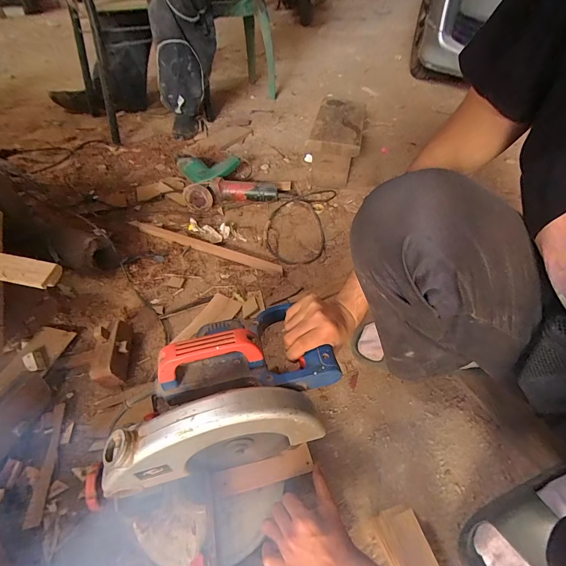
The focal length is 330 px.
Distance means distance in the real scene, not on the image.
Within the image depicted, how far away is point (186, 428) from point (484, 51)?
1.422 ft

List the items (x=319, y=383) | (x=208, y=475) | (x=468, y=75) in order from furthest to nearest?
(x=208, y=475), (x=319, y=383), (x=468, y=75)

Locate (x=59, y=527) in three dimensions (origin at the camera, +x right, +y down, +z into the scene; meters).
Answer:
(-0.325, 0.357, 0.479)

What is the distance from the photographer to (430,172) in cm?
29.2

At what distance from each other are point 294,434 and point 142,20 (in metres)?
1.423

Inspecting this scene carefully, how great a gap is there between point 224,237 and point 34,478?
2.091 ft

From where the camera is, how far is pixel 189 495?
1.517 ft

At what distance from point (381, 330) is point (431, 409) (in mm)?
263

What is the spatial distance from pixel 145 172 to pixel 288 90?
0.919 metres

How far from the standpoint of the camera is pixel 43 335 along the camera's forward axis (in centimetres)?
69.9

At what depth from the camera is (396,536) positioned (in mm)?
432

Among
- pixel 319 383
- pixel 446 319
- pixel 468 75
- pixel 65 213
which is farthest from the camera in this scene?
pixel 65 213

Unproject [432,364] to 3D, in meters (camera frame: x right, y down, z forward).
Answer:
(0.235, 0.127, 0.516)

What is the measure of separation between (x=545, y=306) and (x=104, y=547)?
2.133 ft

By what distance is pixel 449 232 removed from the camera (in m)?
0.264

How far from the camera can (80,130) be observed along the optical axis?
1.405m

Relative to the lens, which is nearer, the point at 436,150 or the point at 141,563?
the point at 436,150

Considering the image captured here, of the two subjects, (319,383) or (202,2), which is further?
(202,2)

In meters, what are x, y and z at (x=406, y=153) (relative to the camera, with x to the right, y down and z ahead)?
(0.464, -0.488, 1.239)

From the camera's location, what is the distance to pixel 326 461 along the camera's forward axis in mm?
543

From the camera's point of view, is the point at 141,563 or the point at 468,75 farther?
the point at 141,563

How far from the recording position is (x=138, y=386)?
62.3 cm

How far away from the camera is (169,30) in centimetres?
116.9
